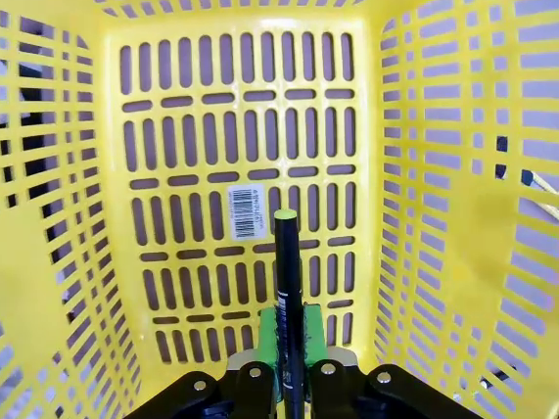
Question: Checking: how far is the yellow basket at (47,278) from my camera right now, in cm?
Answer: ~14.8 cm

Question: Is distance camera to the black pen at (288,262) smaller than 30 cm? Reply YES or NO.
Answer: YES

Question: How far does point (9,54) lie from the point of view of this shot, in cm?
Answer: ~11.3 cm

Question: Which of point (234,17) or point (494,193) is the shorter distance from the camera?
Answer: point (494,193)

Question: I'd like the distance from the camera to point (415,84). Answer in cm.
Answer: ~18.8 cm

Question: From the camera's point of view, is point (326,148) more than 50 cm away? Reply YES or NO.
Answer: NO

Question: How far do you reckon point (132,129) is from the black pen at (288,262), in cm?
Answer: ~15.9 cm

